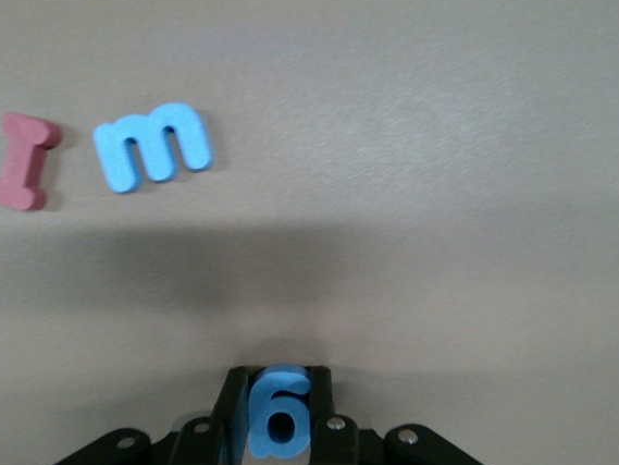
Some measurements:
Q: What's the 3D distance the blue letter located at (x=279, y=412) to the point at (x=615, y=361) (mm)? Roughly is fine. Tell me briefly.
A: approx 126 mm
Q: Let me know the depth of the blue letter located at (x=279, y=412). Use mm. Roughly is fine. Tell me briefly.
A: Close to 145 mm.
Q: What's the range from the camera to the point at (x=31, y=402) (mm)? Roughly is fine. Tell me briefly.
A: Its depth is about 154 mm.
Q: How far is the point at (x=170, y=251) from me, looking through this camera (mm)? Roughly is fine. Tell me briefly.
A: 151 mm, roughly.
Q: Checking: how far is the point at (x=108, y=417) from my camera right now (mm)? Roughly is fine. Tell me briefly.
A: Estimated at 155 mm.
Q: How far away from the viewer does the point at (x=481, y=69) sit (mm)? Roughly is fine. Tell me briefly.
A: Depth: 148 mm.
